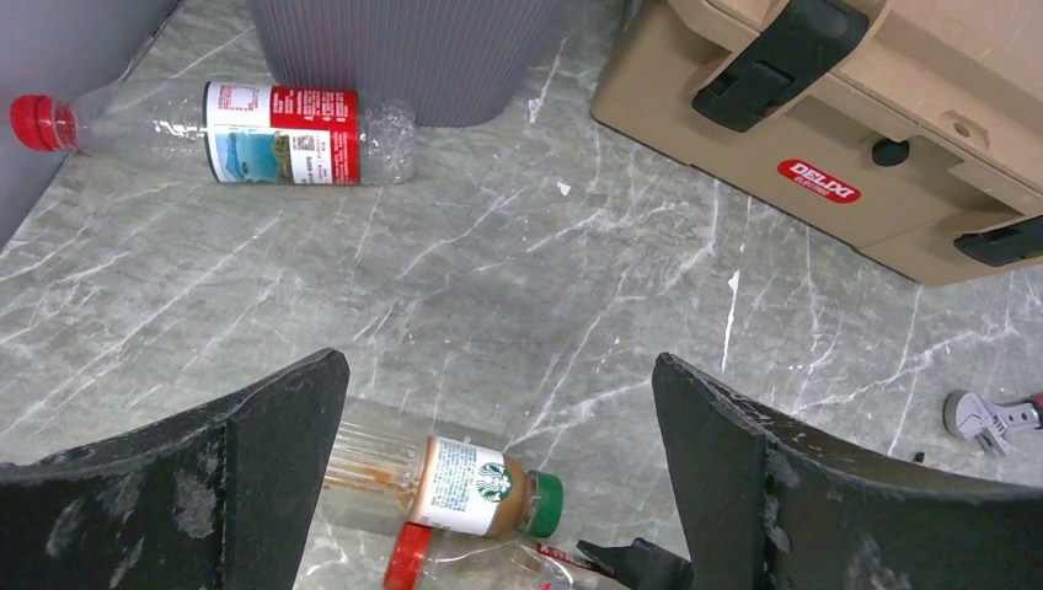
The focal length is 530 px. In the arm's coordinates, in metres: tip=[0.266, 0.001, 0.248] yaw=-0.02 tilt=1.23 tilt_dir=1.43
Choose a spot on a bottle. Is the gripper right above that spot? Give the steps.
Bottle: pixel (229, 132)
Where the gripper would land: (400, 427)
Offset right in the image ≈ -0.123 m
Offset up in the image ≈ 0.166 m
Image right, in the arm's axes = (cos(yaw), sin(yaw)) = (cos(-0.02), sin(-0.02)) = (1.000, -0.020)
Image up, in the arm's axes = (-sin(yaw), cos(yaw)) = (0.020, 1.000)
Move = offset right × image right + offset up × image up = -0.123 × (1.000, -0.020) + 0.166 × (0.020, 1.000) = (-0.120, 0.168) m
Goal = tip + move = (0.266, 0.001) + (-0.120, 0.168) = (0.146, 0.169) m
Distance to move = √((-0.120)² + 0.168²) = 0.206 m
Lined up (within 0.02 m)? 0.206 ≥ 0.02, so no
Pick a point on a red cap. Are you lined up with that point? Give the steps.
Red cap: pixel (33, 116)
Where the gripper would land: (400, 427)
Offset right in the image ≈ -0.229 m
Offset up in the image ≈ 0.165 m
Image right, in the arm's axes = (cos(yaw), sin(yaw)) = (cos(-0.02), sin(-0.02)) = (1.000, -0.020)
Image up, in the arm's axes = (-sin(yaw), cos(yaw)) = (0.020, 1.000)
Move = offset right × image right + offset up × image up = -0.229 × (1.000, -0.020) + 0.165 × (0.020, 1.000) = (-0.226, 0.170) m
Goal = tip + move = (0.266, 0.001) + (-0.226, 0.170) = (0.040, 0.171) m
Distance to move = √((-0.226)² + 0.170²) = 0.283 m
Lined up (within 0.02 m)? 0.283 ≥ 0.02, so no
